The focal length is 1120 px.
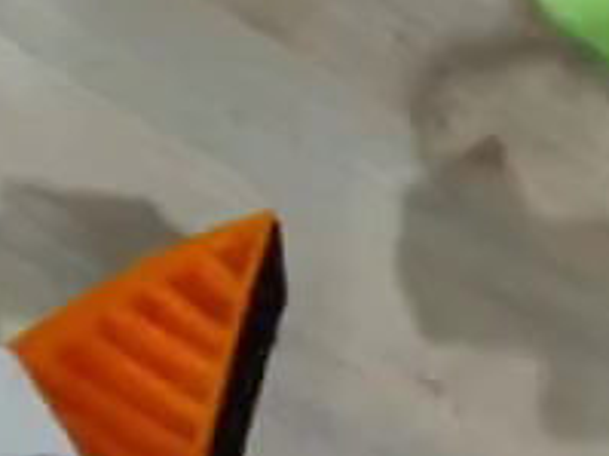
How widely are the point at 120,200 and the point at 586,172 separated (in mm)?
158

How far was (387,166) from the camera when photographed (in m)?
0.372

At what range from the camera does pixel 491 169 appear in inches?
14.26

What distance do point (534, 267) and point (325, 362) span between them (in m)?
0.078

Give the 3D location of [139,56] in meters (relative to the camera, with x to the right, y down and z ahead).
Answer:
(-0.054, -0.058, 0.391)

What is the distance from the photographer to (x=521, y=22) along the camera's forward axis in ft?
1.159

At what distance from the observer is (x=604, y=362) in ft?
1.183

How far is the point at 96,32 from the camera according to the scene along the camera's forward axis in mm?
394

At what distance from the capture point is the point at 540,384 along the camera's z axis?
0.368 m

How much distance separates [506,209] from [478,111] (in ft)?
0.110

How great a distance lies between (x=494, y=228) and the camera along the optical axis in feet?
1.196

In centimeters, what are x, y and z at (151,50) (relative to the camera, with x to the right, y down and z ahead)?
(-5.0, -6.0, 39.0)

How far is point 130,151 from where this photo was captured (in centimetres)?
39.7

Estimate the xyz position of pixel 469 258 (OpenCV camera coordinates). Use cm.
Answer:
(5.5, 1.0, 36.8)

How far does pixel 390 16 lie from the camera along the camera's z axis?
0.365 metres

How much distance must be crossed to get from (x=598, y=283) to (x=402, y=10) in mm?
110
